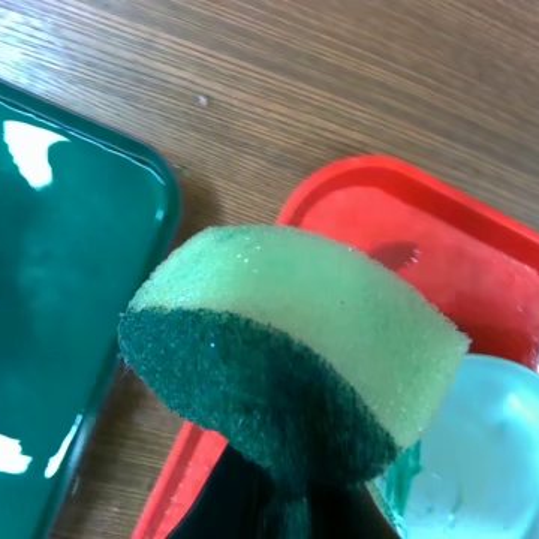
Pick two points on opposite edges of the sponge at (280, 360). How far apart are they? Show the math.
Real span ≈ 3.4 cm
Endpoints: (223, 433), (364, 256)
Span in pixels = √((364 − 223)² + (433 − 256)²) = 226 px
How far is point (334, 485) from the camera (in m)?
0.07
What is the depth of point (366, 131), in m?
0.25
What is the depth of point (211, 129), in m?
0.24
